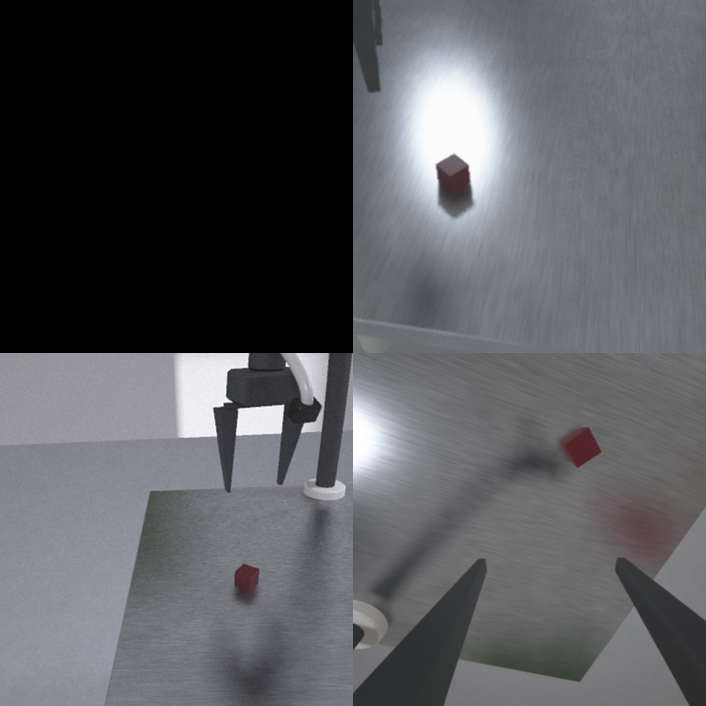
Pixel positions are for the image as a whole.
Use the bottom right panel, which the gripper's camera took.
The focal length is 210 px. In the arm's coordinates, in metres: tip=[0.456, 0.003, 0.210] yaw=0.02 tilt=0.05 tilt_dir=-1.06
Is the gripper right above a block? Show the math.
Block: pixel (581, 446)
Going straight down, the gripper lands at: (540, 502)
Error right in the image ≈ 0.039 m
Error up in the image ≈ 0.065 m
Image right, in the arm's axes = (cos(yaw), sin(yaw)) = (cos(0.02), sin(0.02)) = (1.000, 0.020)
Image up, in the arm's axes = (-sin(yaw), cos(yaw)) = (-0.020, 1.000)
Move = error right * image right + error up * image up = 0.039 * (1.000, 0.020) + 0.065 * (-0.020, 1.000) = (0.038, 0.066) m
Goal = tip + move = (0.456, 0.003) + (0.038, 0.066) = (0.494, 0.069) m
Length of the move = sqrt(0.038^2 + 0.066^2) = 0.076 m
Lined up (within 0.02 m)? 0.076 >= 0.02, so no
